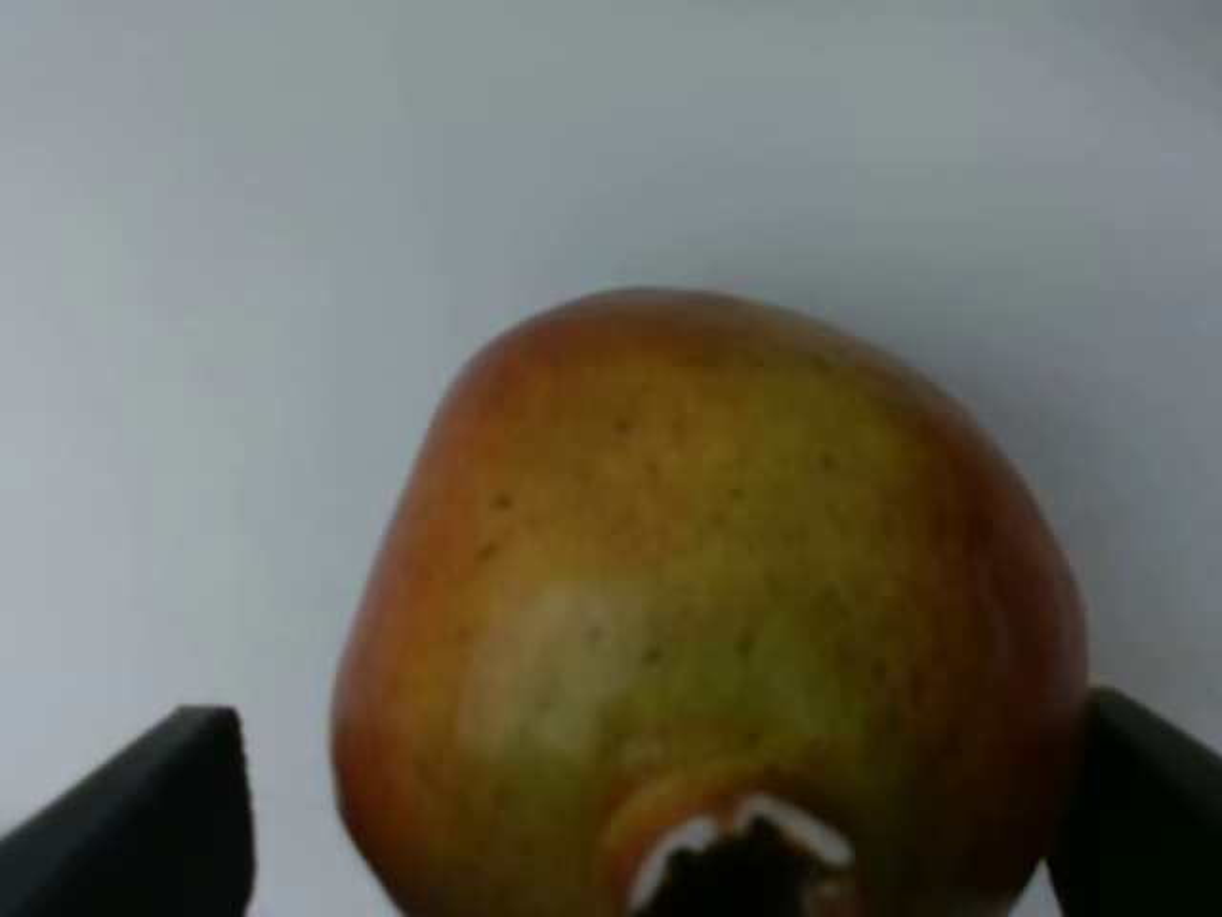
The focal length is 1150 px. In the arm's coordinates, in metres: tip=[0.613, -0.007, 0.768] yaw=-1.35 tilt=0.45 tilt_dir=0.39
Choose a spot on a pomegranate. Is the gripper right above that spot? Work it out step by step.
Pomegranate: pixel (707, 612)
Going straight down, the gripper lands at: (653, 762)
Offset right in the picture ≈ 0.006 m
Offset up in the picture ≈ 0.018 m
Picture right, in the arm's axes = (cos(yaw), sin(yaw)) = (cos(-1.35), sin(-1.35)) = (0.219, -0.976)
Picture up, in the arm's axes = (-sin(yaw), cos(yaw)) = (0.976, 0.219)
Move = offset right × picture right + offset up × picture up = 0.006 × (0.219, -0.976) + 0.018 × (0.976, 0.219) = (0.019, -0.002) m
Target = tip + move = (0.613, -0.007) + (0.019, -0.002) = (0.632, -0.009) m
Length of the move = √(0.019² + (-0.002)²) = 0.019 m
Lined up (within 0.02 m)? 0.019 < 0.02, so yes
